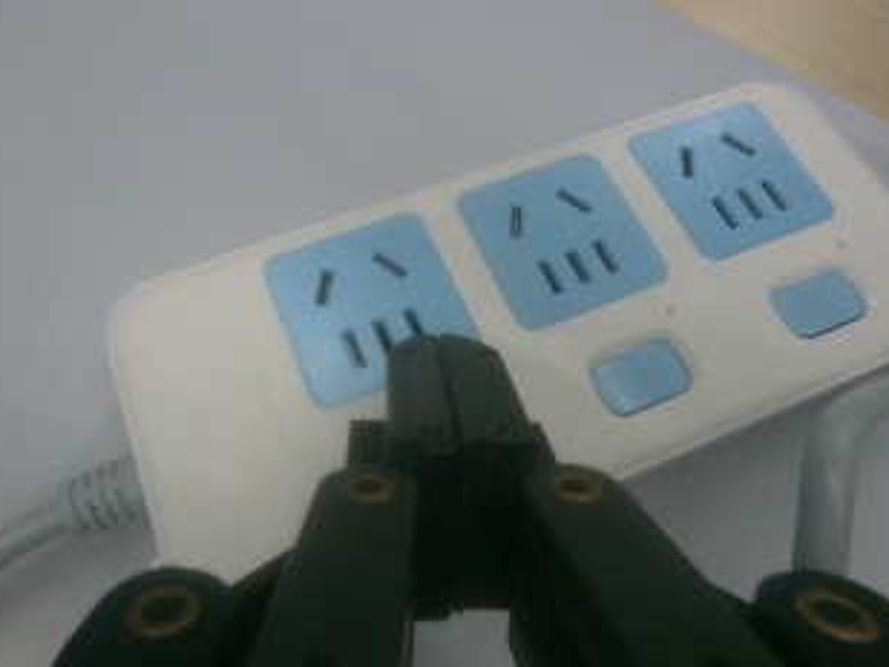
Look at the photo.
Q: What would you say the width of the blue switch at <640, 378> is? [centimeters] Digits only.
A: 1.1
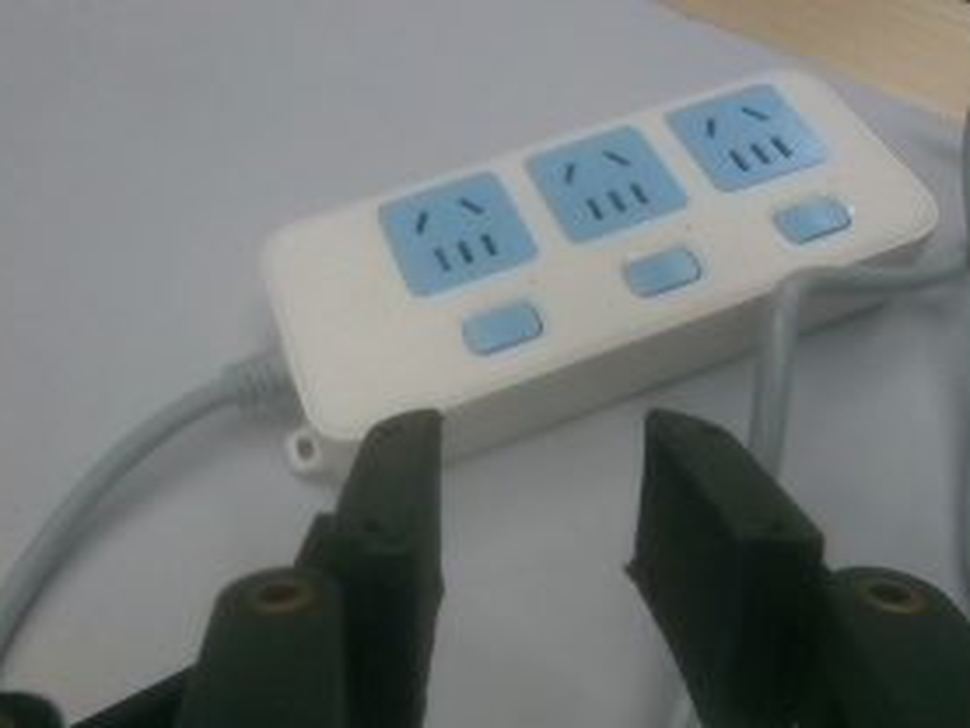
Q: What would you say the width of the power strip at <509, 292> is? [centimeters] Digits only.
A: 7.3
